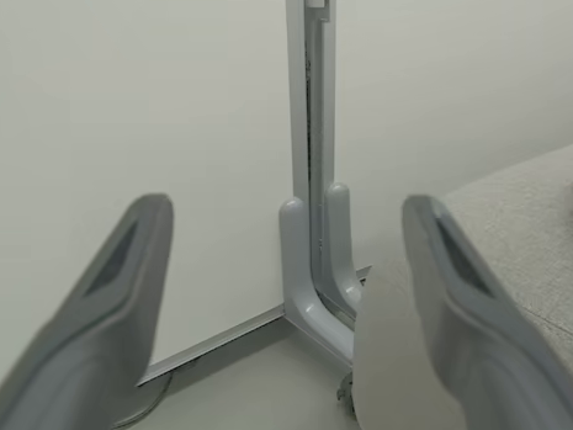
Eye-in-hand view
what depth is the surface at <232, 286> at Approx. 815 mm.
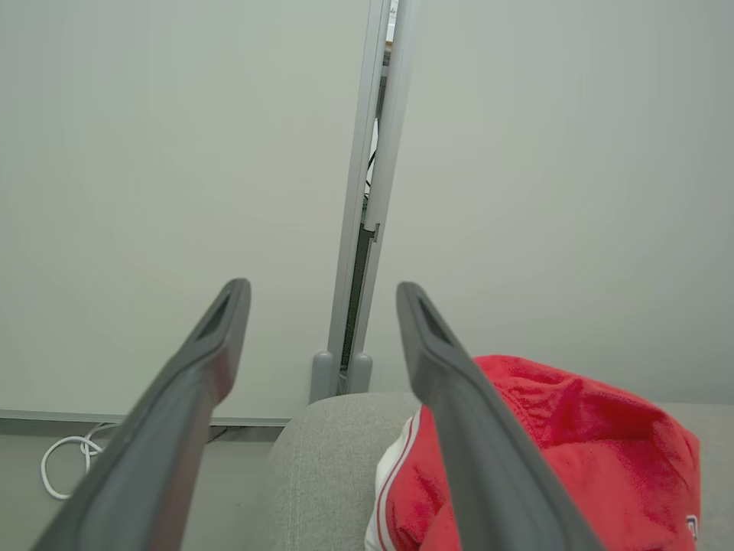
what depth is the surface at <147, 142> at Approx. 540 mm.
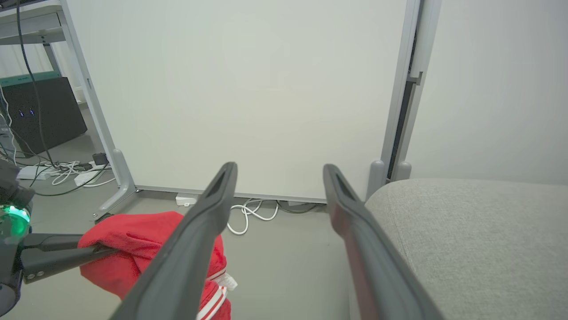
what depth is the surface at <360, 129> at Approx. 643 mm.
